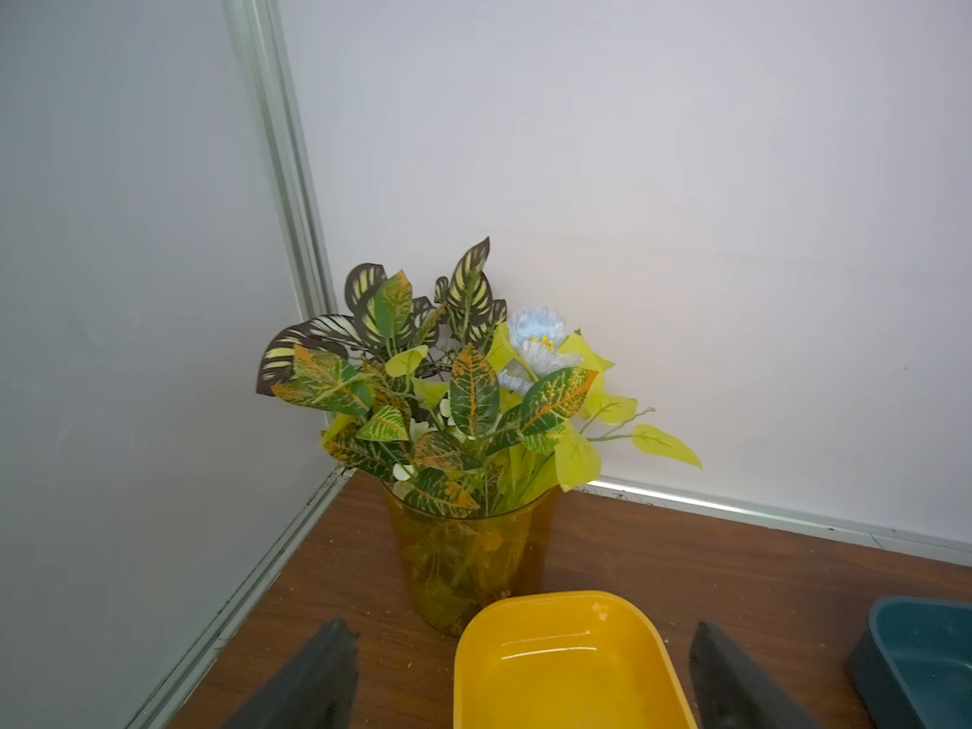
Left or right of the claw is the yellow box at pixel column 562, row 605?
Right.
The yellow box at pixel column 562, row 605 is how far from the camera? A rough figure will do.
~360 mm.
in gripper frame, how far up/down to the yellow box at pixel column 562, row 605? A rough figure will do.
241 mm down.
